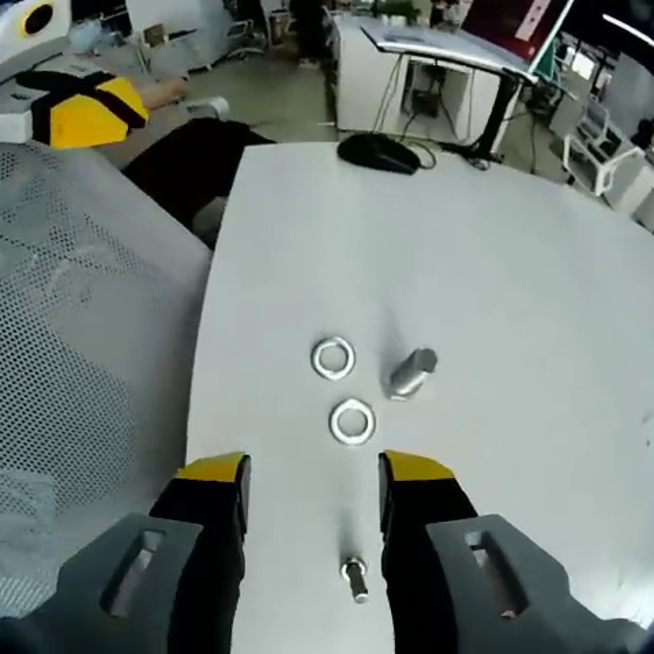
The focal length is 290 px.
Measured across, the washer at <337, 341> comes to 3.5 centimeters.
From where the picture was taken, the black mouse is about 31.6 centimeters away.
